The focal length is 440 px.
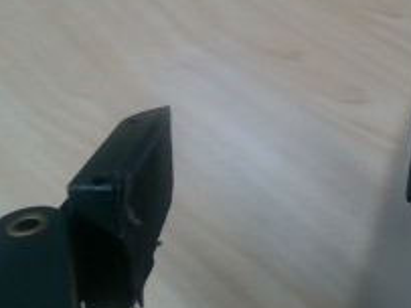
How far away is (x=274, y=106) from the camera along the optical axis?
21.7cm

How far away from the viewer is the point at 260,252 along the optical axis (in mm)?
183

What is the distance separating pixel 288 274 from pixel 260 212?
29mm

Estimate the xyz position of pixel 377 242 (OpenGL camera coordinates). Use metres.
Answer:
(0.072, -0.037, -0.180)

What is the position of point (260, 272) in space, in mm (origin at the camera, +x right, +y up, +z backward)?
(23, -47, -179)

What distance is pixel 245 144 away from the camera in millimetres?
208

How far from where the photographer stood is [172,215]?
0.20 m

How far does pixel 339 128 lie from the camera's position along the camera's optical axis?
20.7cm

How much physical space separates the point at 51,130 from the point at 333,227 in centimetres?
14.1

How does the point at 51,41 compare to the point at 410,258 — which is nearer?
the point at 410,258

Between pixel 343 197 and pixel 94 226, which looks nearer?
pixel 94 226

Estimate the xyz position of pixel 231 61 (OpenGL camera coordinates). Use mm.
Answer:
(15, 49, -233)

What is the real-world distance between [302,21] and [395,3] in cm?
5.8

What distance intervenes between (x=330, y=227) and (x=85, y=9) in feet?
0.61

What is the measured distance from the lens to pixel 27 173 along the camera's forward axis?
212mm

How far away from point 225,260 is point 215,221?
1.7 cm

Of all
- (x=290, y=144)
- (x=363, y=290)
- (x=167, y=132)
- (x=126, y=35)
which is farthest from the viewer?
(x=126, y=35)

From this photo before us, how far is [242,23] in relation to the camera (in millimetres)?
246

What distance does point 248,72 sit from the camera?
22.8cm

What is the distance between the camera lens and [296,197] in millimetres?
193

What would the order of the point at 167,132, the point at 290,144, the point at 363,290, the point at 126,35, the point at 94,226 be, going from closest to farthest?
the point at 94,226 → the point at 167,132 → the point at 363,290 → the point at 290,144 → the point at 126,35

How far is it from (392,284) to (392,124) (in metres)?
0.08

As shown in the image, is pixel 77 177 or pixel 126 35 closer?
pixel 77 177
